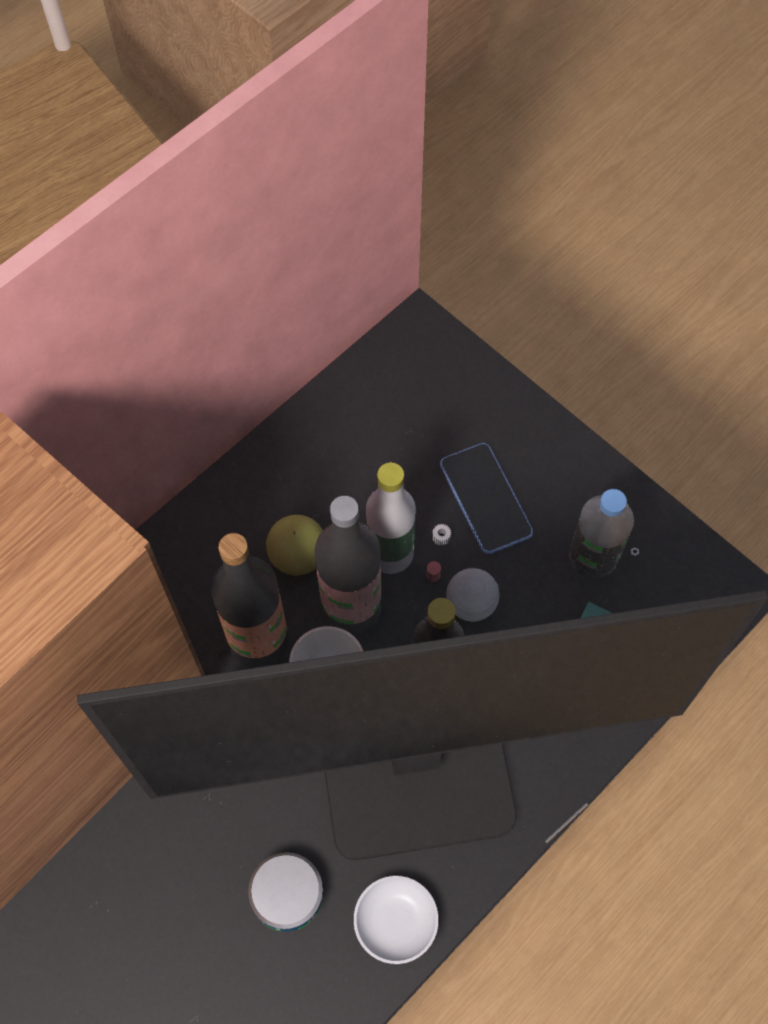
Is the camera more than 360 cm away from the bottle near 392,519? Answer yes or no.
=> no
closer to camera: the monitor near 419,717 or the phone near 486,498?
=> the monitor
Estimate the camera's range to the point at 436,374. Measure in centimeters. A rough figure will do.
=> 182 cm
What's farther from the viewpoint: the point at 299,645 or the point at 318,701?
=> the point at 299,645
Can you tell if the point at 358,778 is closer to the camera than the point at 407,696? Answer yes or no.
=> no
